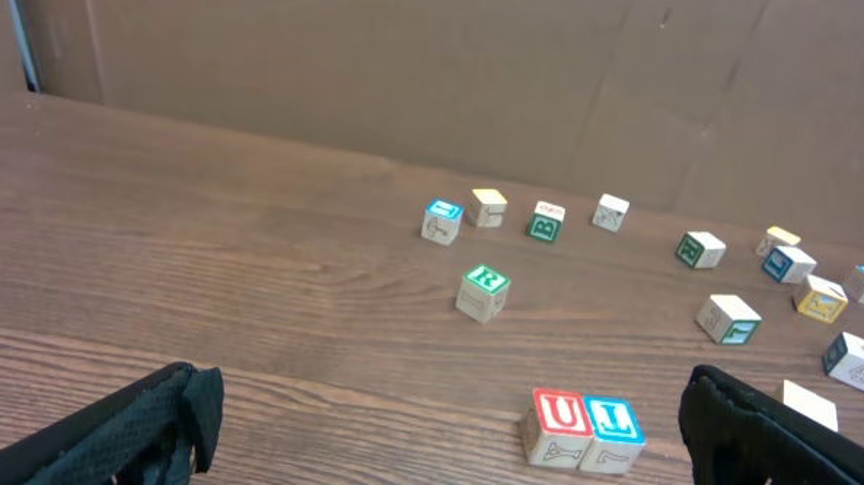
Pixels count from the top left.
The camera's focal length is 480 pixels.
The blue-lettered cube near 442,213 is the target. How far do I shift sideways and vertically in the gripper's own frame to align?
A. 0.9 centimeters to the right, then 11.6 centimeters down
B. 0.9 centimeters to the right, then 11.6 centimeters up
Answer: A.
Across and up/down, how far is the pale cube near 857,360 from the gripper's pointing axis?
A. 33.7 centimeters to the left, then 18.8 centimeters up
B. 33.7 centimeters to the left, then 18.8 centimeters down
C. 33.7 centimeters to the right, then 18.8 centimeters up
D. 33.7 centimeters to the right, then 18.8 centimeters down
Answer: D.
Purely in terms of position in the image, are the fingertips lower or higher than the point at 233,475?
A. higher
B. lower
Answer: A.
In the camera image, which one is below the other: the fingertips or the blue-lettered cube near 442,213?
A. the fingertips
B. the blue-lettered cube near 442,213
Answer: A.
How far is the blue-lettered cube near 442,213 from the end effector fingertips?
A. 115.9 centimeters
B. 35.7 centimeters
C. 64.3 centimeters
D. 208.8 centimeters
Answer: B.
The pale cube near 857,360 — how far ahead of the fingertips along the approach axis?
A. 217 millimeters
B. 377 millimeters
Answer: A.
